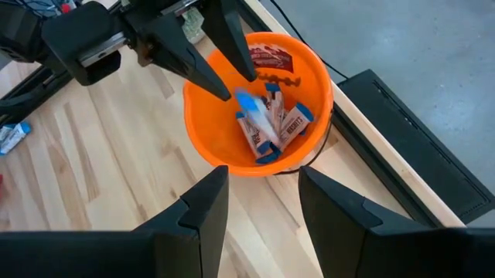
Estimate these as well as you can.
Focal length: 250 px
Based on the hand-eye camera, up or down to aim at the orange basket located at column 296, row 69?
Up.

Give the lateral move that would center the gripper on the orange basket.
Right 0.052 metres.

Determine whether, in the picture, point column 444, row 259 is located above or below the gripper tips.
Below.

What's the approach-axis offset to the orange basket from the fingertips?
~0.231 metres.

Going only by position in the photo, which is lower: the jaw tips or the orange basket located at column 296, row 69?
The jaw tips.

